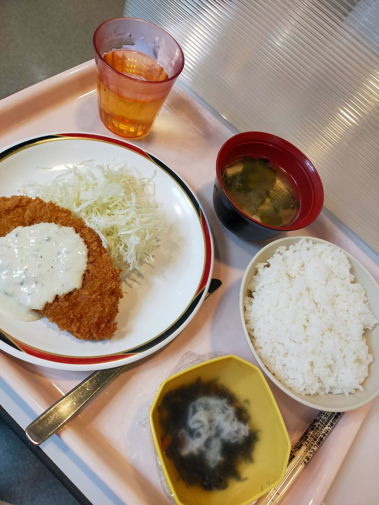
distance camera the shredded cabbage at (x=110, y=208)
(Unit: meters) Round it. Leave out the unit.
0.40

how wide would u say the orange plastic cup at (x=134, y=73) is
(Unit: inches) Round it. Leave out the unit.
3

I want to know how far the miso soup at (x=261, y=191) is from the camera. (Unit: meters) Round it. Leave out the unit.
0.42

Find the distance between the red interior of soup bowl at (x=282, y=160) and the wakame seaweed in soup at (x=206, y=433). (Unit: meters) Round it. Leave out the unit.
0.26

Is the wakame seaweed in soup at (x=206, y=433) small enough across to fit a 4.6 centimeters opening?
no

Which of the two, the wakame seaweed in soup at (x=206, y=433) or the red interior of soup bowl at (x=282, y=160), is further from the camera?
red interior of soup bowl

